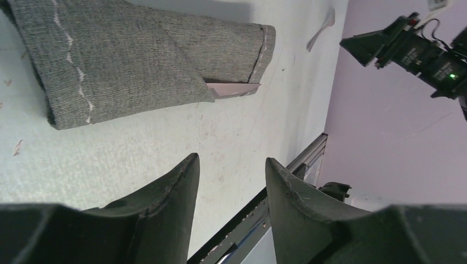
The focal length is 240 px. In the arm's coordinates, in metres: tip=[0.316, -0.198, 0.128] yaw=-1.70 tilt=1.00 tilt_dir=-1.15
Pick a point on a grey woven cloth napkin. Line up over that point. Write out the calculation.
Grey woven cloth napkin: pixel (127, 58)
Going straight down, the gripper lands at: (128, 120)
Offset right in the picture ≈ -0.007 m
Offset up in the picture ≈ 0.058 m
Picture right, in the arm's axes = (cos(yaw), sin(yaw)) = (cos(-1.70), sin(-1.70)) = (-0.129, -0.992)
Picture up, in the arm's axes = (-sin(yaw), cos(yaw)) = (0.992, -0.129)
Move = offset right × picture right + offset up × picture up = -0.007 × (-0.129, -0.992) + 0.058 × (0.992, -0.129) = (0.058, -0.001) m
New position = tip + move = (0.316, -0.198) + (0.058, -0.001) = (0.374, -0.199) m
Distance to move = √(0.058² + (-0.001)²) = 0.058 m
Lined up to begin with (within 0.02 m)? 0.058 ≥ 0.02, so no
